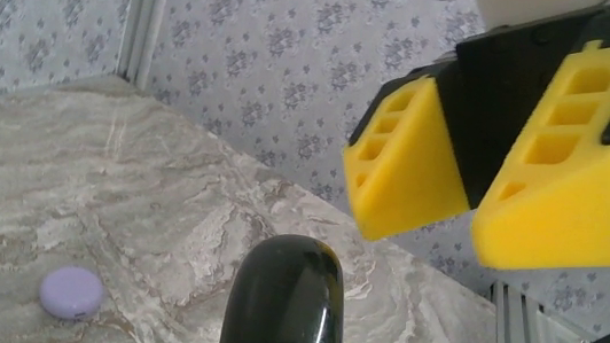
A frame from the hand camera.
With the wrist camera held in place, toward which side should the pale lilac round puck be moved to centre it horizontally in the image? Right.
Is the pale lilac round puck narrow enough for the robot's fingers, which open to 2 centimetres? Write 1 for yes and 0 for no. 0
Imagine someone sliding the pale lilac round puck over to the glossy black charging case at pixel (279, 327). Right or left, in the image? Right.
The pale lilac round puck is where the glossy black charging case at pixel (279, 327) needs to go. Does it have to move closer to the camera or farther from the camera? Farther.
